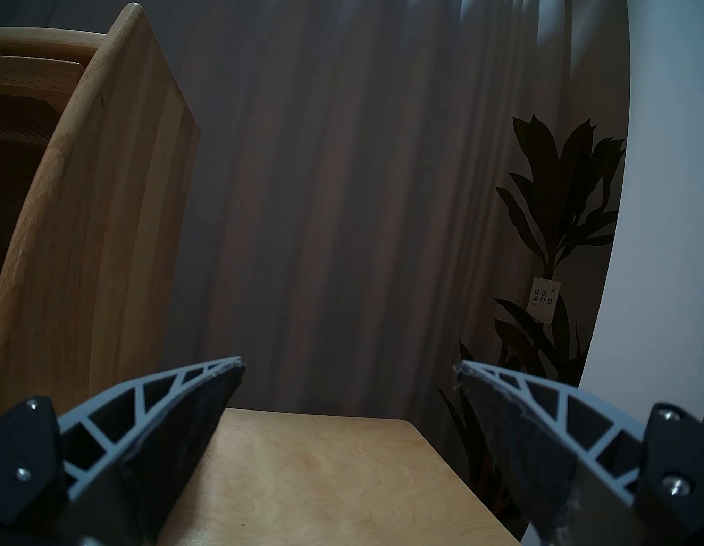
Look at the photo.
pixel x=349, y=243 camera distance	1.158 metres
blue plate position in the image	No blue plate in this image
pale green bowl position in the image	Not in view
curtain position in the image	x=345, y=166
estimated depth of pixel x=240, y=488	0.357 metres
